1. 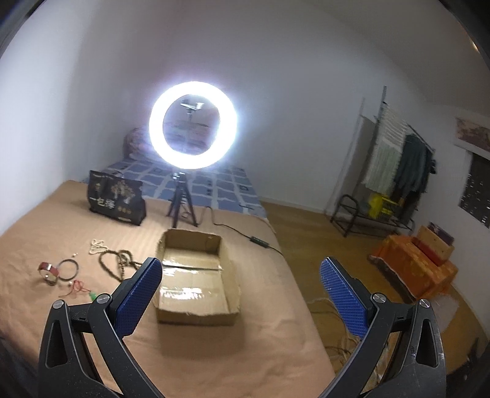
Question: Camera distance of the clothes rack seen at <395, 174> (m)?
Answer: 1.62m

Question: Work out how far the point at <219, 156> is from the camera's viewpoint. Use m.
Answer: 0.52m

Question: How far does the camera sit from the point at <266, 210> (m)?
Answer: 1.88m

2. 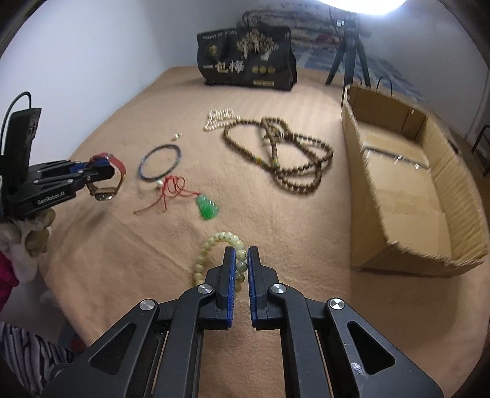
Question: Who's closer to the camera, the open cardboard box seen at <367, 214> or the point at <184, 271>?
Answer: the open cardboard box seen at <367, 214>

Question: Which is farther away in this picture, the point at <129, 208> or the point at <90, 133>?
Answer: the point at <90, 133>

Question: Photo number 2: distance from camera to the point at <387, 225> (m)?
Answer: 0.15m

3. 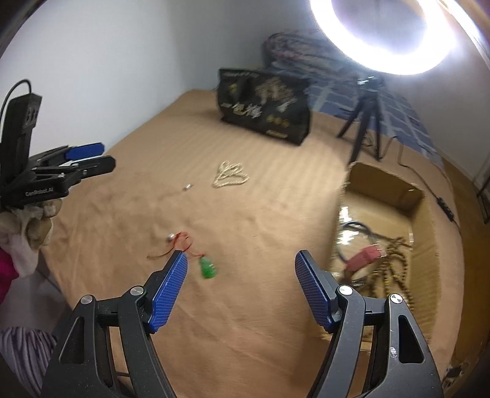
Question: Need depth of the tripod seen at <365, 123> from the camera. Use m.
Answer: 0.29m

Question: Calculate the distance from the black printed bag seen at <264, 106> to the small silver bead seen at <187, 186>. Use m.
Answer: 0.24m

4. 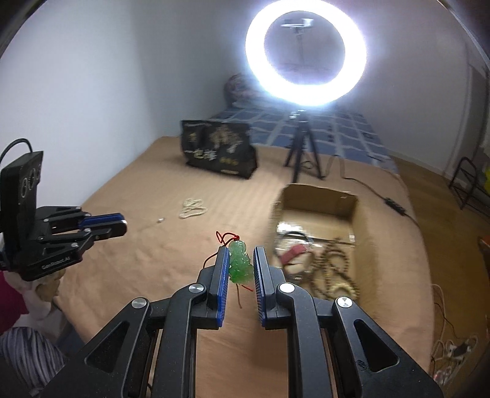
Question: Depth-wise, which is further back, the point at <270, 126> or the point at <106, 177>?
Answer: the point at <270, 126>

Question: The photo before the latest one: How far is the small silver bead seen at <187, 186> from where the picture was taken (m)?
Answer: 0.33m

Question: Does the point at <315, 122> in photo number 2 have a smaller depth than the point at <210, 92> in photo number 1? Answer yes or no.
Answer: yes

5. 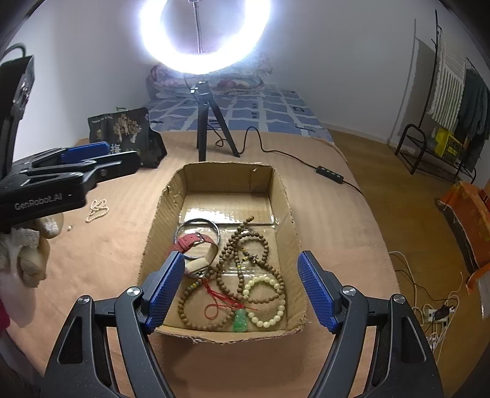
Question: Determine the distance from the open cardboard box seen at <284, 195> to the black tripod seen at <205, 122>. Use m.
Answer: 0.23m

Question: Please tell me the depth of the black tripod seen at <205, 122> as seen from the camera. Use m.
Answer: 0.36m

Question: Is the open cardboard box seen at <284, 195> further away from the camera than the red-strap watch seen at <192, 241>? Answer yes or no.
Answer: yes

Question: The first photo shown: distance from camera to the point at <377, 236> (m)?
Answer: 1.93m

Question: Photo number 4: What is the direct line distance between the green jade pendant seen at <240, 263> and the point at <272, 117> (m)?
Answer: 1.02m

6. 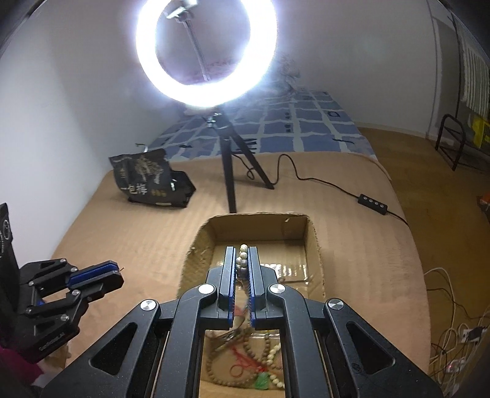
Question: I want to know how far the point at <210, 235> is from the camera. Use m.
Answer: 0.31m

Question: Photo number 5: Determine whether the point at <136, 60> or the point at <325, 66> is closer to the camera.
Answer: the point at <136, 60>

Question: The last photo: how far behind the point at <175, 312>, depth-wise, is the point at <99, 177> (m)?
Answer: 0.56m

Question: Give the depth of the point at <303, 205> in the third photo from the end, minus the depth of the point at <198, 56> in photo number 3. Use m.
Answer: -0.18m

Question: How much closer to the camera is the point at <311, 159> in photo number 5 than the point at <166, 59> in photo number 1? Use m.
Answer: 0.81m

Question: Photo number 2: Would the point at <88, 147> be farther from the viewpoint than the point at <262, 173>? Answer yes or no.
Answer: yes

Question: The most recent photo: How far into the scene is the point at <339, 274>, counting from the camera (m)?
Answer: 0.25m

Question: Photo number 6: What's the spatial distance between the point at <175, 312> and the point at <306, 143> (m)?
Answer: 0.61m

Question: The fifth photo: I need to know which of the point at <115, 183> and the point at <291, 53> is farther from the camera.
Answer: the point at <291, 53>

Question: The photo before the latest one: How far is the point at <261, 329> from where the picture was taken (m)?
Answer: 0.18m

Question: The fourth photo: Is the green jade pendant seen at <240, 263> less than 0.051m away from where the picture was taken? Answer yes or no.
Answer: no

